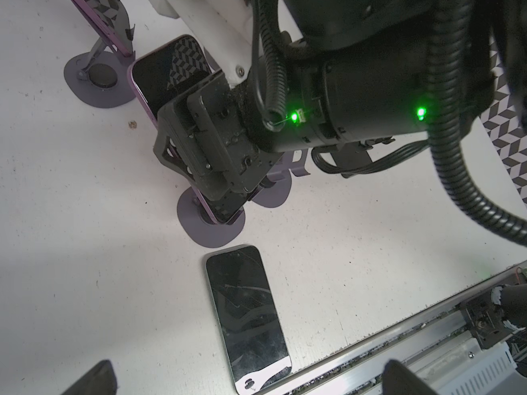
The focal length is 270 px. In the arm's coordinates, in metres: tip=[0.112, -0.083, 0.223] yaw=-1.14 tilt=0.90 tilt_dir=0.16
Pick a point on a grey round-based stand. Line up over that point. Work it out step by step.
Grey round-based stand: pixel (213, 235)
Where the gripper would land: (171, 343)
Gap right in the image ≈ 0.040 m
Gap up in the image ≈ 0.115 m
Image right, in the arm's axes = (cos(yaw), sin(yaw)) = (cos(-1.14), sin(-1.14)) = (0.418, -0.909)
Image up, in the arm's axes = (-sin(yaw), cos(yaw)) = (0.909, 0.418)
Move = gap right × image right + gap up × image up = 0.040 × (0.418, -0.909) + 0.115 × (0.909, 0.418) = (0.121, 0.012) m
Target = tip + move = (0.112, -0.083) + (0.121, 0.012) = (0.233, -0.071) m
Length of the move = √(0.121² + 0.012²) = 0.122 m
Lined up already (within 0.02 m)? 0.122 ≥ 0.02, so no
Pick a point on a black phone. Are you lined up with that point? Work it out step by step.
Black phone: pixel (250, 327)
Where the gripper would land: (171, 343)
Gap right in the image ≈ 0.087 m
Gap up in the image ≈ 0.016 m
Image right, in the arm's axes = (cos(yaw), sin(yaw)) = (cos(-1.14), sin(-1.14)) = (0.418, -0.909)
Image up, in the arm's axes = (-sin(yaw), cos(yaw)) = (0.909, 0.418)
Move = gap right × image right + gap up × image up = 0.087 × (0.418, -0.909) + 0.016 × (0.909, 0.418) = (0.051, -0.072) m
Target = tip + move = (0.112, -0.083) + (0.051, -0.072) = (0.163, -0.155) m
Length of the move = √(0.051² + (-0.072)²) = 0.088 m
Lined up (within 0.02 m)? 0.088 ≥ 0.02, so no
